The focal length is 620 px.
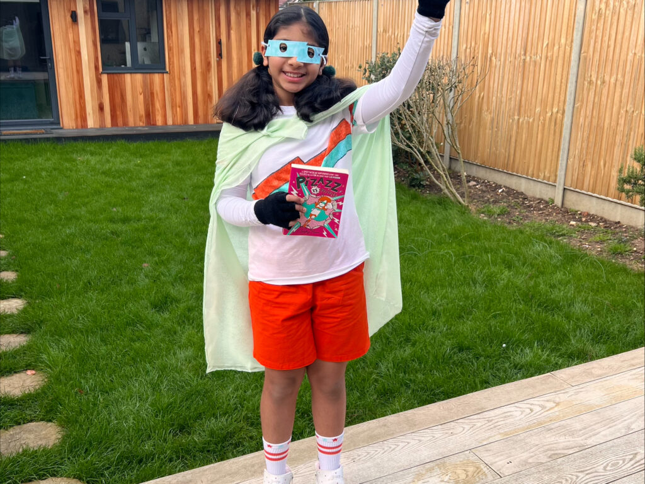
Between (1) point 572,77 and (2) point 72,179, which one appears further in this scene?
(2) point 72,179

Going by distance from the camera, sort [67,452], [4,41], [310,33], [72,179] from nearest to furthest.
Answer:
1. [310,33]
2. [67,452]
3. [72,179]
4. [4,41]

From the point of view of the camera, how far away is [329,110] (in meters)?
2.04

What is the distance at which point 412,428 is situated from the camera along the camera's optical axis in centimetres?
269

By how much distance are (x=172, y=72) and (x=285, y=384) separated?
9.68 meters

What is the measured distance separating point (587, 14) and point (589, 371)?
4030 millimetres

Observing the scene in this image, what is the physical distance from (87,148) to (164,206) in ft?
11.3

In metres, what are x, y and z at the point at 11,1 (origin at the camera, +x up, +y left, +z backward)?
(3.82, 4.96, -9.91)

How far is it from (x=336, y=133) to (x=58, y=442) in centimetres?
186

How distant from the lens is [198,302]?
4.18m

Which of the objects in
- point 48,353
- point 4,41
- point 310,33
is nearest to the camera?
point 310,33

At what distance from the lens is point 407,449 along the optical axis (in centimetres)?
254

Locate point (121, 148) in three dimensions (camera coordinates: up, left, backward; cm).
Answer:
(138, 296, -920)

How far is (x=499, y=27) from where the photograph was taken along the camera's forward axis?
697 cm

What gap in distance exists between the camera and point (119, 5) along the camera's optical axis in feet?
34.3

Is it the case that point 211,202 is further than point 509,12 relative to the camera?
No

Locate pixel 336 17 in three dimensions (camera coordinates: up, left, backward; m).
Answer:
(3.80, -0.24, -10.56)

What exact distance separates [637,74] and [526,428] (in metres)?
3.95

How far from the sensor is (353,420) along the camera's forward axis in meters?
2.99

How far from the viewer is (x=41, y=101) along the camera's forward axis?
10.4 m

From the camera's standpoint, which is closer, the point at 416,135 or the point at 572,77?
the point at 572,77

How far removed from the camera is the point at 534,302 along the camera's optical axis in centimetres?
414

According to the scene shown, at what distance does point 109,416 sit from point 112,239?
2.75m
